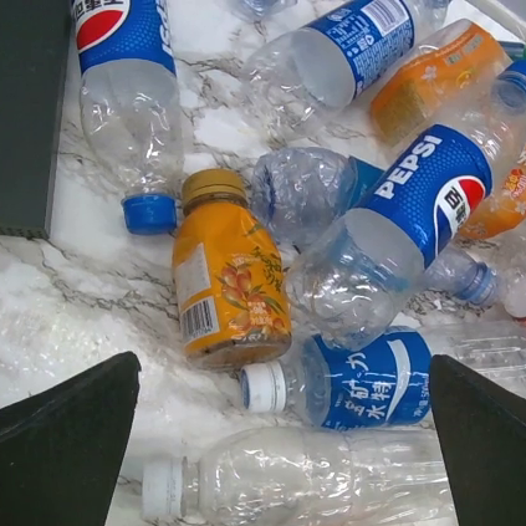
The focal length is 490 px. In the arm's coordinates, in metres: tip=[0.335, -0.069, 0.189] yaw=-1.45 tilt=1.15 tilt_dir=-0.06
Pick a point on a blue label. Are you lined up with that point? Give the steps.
Blue label: at (117, 30)
Going straight down, the gripper lands at: (189, 394)
Error right in the image ≈ -0.062 m
Error up in the image ≈ 0.200 m
Image right, in the arm's axes = (cos(yaw), sin(yaw)) = (cos(-1.45), sin(-1.45)) = (0.121, -0.993)
Image up, in the arm's axes = (-sin(yaw), cos(yaw)) = (0.993, 0.121)
Move = error right × image right + error up × image up = -0.062 × (0.121, -0.993) + 0.200 × (0.993, 0.121) = (0.191, 0.086) m
Goal = tip + move = (0.335, -0.069) + (0.191, 0.086) = (0.526, 0.017) m
Distance to move = √(0.191² + 0.086²) = 0.209 m
Lined up (within 0.02 m)? 0.209 ≥ 0.02, so no
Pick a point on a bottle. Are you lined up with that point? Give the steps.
Bottle: at (131, 115)
Going straight down, the gripper lands at: (189, 394)
Error right in the image ≈ -0.051 m
Error up in the image ≈ 0.156 m
Image right, in the arm's axes = (cos(yaw), sin(yaw)) = (cos(-1.45), sin(-1.45)) = (0.121, -0.993)
Image up, in the arm's axes = (-sin(yaw), cos(yaw)) = (0.993, 0.121)
Move = error right × image right + error up × image up = -0.051 × (0.121, -0.993) + 0.156 × (0.993, 0.121) = (0.149, 0.070) m
Goal = tip + move = (0.335, -0.069) + (0.149, 0.070) = (0.484, 0.001) m
Distance to move = √(0.149² + 0.070²) = 0.165 m
Lined up (within 0.02 m)? 0.165 ≥ 0.02, so no
